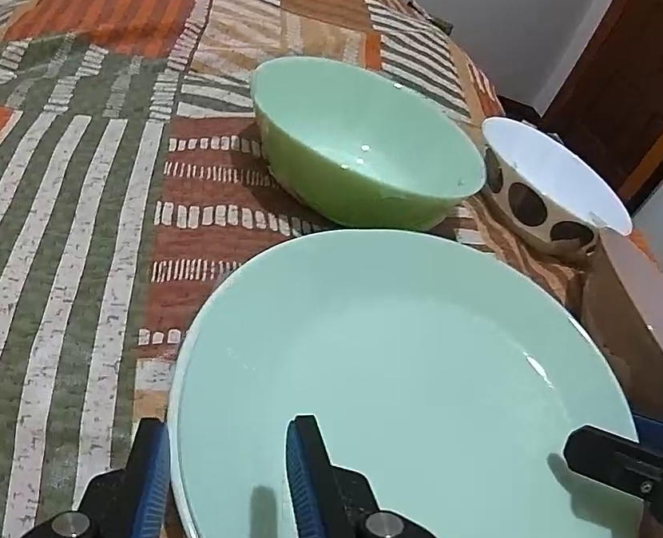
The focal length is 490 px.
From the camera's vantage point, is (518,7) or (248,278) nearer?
(248,278)

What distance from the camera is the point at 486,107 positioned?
599mm

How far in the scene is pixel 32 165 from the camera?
0.23 m

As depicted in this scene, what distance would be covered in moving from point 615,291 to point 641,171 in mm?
1342

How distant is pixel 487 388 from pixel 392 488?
2.57 inches

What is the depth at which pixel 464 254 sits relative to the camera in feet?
0.72

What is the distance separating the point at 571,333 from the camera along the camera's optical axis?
20.7 cm

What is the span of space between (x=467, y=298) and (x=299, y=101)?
0.17 meters

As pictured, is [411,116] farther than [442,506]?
Yes

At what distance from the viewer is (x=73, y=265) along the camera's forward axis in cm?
19.2

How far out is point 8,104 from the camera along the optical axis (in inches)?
10.22

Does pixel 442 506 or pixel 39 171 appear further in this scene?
pixel 39 171

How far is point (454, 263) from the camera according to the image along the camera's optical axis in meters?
0.22

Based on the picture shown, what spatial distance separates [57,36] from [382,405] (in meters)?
0.38

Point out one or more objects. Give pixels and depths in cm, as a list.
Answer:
- mint-green plate (398, 401): 17.8 cm
- large pinkish bowl (645, 329): 20.4 cm
- green bowl (367, 145): 32.7 cm

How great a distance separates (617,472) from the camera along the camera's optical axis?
14.7 centimetres

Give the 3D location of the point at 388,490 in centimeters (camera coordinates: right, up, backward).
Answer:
(2.2, -7.3, -15.2)

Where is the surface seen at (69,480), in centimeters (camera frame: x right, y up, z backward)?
(-8.4, -7.0, -13.4)
